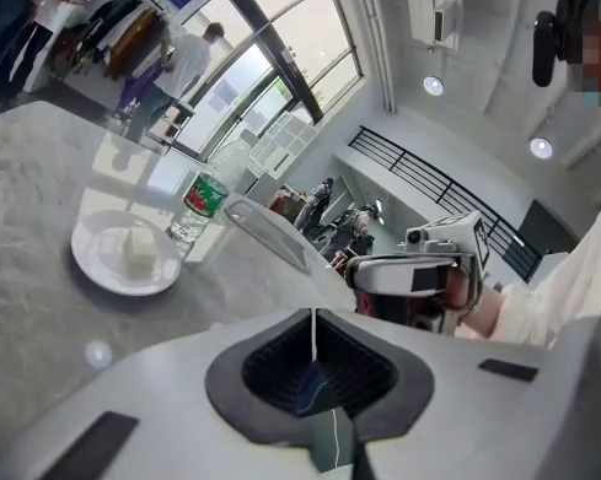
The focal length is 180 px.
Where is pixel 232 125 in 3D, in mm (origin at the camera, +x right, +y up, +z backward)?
(-1386, 2249, -3194)

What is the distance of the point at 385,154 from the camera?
4816mm

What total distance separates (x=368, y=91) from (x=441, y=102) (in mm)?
2417

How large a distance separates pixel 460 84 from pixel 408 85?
1773 millimetres

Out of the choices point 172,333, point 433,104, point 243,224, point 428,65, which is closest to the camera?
point 172,333

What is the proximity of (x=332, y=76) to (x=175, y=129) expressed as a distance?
3.888 m

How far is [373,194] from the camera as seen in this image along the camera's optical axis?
624.6cm

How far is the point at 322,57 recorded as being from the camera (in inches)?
120.49

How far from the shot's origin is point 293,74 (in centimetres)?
298.5

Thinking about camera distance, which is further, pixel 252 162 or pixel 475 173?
pixel 475 173

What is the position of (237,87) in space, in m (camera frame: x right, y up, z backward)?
(-1.219, 2.799, -2.711)

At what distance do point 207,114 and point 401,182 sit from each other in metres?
4.815

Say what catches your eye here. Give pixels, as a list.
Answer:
- plate (123, 257)

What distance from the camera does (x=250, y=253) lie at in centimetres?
48.7

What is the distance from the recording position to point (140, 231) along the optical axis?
0.256 meters

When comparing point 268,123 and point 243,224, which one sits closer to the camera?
point 243,224

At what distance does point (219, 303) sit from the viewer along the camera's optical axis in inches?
11.28

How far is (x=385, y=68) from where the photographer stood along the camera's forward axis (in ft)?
11.036
